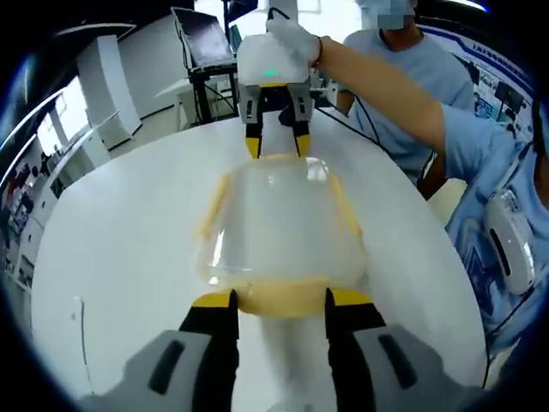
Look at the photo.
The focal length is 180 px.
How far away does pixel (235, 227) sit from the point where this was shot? 20.2 cm
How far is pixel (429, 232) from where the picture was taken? 17.7 cm
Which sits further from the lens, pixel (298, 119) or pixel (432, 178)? pixel (432, 178)
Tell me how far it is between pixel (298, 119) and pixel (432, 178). 44.5 cm
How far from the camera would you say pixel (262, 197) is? 23.0 cm
